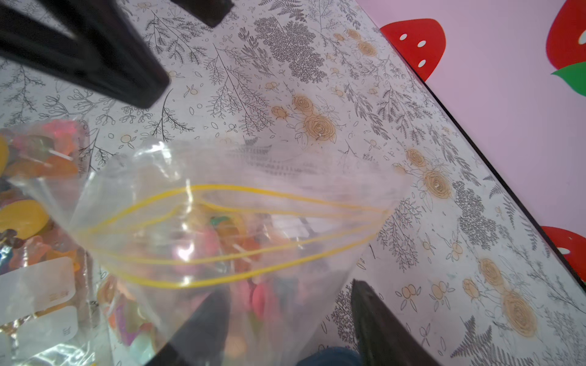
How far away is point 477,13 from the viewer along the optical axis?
0.32m

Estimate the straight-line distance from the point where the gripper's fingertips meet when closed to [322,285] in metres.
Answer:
0.11

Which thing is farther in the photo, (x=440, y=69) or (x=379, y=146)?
(x=440, y=69)

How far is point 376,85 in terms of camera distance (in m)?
0.34

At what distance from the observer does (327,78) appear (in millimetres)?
320

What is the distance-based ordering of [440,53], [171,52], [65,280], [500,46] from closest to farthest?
[65,280] < [171,52] < [500,46] < [440,53]

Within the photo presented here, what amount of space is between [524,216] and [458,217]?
0.395 feet

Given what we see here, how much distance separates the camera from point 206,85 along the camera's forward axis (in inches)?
10.27

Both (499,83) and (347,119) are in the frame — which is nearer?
(347,119)

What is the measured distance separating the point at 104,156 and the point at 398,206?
31.5 centimetres

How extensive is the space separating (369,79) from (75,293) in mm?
418

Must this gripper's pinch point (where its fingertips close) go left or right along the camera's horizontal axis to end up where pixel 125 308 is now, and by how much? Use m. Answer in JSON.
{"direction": "left", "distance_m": 0.120}

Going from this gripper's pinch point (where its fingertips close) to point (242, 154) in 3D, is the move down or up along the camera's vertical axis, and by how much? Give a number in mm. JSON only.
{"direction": "up", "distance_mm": 77}

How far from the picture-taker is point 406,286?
0.676 feet

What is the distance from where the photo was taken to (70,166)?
17.9cm

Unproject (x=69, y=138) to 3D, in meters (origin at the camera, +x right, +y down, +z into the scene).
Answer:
(-0.202, -0.035, 0.188)

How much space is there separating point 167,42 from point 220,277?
0.29 metres

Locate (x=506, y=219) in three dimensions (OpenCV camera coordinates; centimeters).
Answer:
(29.2, 5.0, 27.5)

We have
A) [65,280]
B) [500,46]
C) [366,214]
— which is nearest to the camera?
[65,280]

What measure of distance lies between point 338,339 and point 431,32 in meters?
0.48

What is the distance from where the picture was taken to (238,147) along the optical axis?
0.763 ft

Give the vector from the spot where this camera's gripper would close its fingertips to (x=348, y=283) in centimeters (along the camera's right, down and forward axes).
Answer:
(5.6, 4.2, 9.9)

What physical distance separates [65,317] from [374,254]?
0.821 feet

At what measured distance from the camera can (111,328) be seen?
14.5cm

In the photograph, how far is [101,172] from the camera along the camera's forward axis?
18.8cm

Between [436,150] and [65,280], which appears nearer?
[65,280]

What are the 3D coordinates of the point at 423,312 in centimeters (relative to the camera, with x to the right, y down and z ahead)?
(13.0, 12.0, 19.8)
